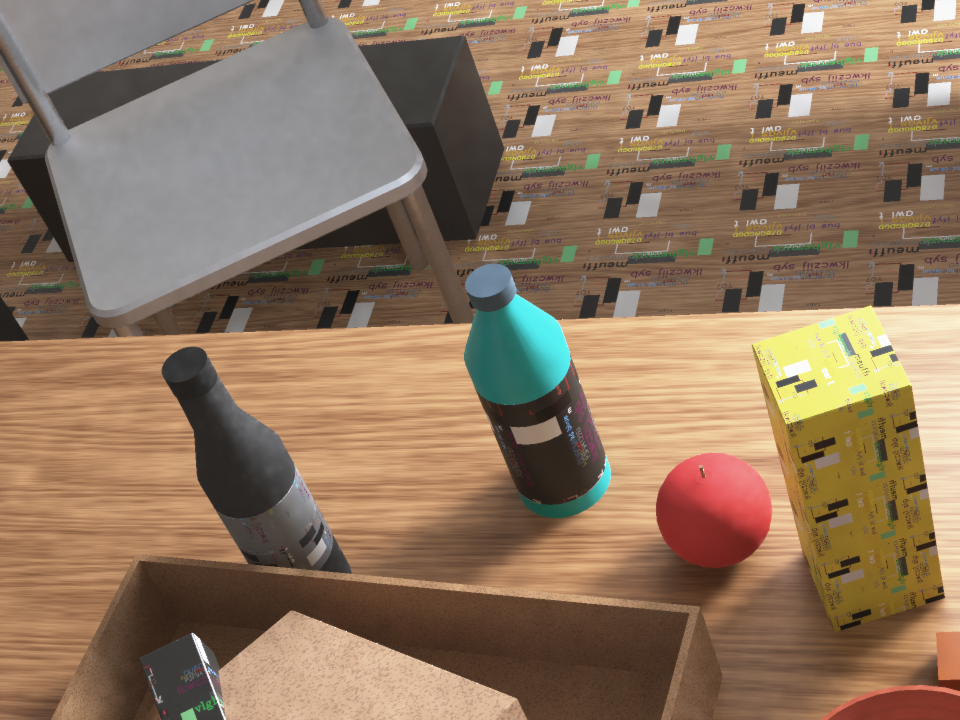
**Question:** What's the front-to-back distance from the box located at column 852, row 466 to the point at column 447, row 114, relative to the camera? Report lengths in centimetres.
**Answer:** The point at column 447, row 114 is farther from the camera than the box located at column 852, row 466 by 159.3 cm.

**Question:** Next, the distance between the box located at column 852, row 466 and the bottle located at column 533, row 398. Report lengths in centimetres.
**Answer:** The Euclidean distance from the box located at column 852, row 466 to the bottle located at column 533, row 398 measures 23.0 cm.

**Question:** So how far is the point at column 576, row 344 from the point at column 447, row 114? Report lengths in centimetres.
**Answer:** Straight-line distance, the point at column 576, row 344 to the point at column 447, row 114: 130.4 cm.

